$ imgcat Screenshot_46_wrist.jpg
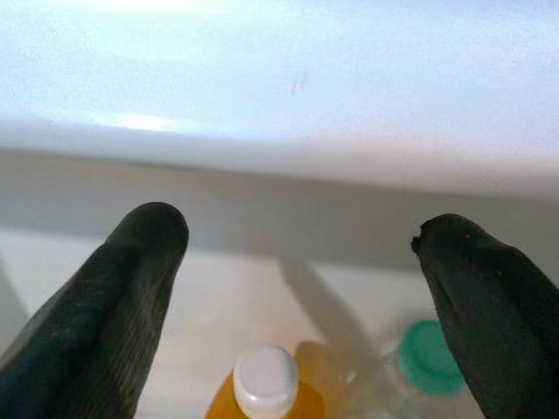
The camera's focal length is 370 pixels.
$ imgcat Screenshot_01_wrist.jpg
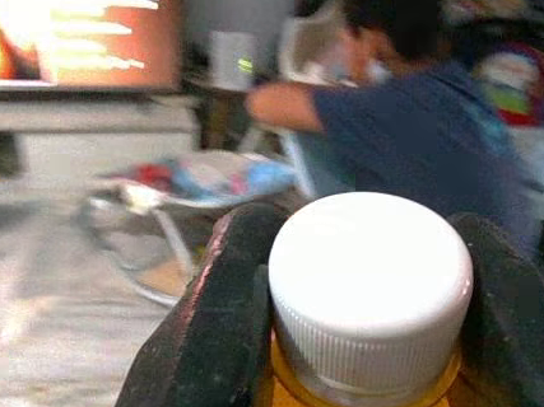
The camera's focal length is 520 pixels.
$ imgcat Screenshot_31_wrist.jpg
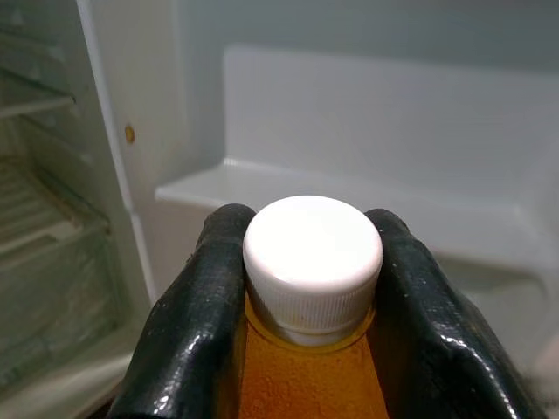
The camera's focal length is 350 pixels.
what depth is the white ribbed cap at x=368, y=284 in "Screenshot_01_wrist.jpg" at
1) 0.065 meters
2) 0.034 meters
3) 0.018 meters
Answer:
1
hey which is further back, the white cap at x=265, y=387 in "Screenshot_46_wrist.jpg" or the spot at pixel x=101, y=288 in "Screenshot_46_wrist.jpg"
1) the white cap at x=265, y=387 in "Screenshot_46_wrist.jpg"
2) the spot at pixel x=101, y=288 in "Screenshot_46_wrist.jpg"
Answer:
1
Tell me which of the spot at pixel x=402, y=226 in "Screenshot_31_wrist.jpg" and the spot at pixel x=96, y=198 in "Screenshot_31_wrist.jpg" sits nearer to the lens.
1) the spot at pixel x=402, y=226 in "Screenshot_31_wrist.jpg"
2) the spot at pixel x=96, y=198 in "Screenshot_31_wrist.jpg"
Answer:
1
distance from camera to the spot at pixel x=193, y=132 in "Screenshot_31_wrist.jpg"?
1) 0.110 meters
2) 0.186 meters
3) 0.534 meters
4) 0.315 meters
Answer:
4
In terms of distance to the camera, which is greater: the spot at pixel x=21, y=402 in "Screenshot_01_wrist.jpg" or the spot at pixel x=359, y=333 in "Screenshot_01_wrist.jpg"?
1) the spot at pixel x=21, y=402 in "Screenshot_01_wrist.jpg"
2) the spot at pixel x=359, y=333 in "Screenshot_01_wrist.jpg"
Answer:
1
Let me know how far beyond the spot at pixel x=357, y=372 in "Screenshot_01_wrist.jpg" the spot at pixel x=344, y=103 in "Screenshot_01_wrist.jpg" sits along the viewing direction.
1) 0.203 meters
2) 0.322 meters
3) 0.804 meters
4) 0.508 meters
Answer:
3
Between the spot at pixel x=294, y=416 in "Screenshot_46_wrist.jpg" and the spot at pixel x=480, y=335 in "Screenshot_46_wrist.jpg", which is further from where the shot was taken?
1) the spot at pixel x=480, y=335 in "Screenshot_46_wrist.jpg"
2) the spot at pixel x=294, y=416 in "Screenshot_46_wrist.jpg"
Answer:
2
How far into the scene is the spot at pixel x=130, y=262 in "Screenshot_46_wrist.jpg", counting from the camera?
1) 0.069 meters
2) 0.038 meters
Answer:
1
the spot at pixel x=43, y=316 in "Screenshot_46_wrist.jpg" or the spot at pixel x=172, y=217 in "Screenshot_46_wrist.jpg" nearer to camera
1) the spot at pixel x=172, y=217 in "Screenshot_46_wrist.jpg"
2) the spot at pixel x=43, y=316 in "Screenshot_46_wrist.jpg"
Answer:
2
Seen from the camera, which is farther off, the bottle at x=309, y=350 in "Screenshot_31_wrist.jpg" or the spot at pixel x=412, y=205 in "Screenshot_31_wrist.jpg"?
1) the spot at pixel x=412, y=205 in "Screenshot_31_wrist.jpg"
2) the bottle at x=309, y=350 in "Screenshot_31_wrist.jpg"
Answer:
1
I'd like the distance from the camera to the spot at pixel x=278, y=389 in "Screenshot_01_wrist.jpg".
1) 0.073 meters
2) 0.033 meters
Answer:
1
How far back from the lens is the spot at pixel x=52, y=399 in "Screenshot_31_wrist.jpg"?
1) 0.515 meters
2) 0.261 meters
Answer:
1
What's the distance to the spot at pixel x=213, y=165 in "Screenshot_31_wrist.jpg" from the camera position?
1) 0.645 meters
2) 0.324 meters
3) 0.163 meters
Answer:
2
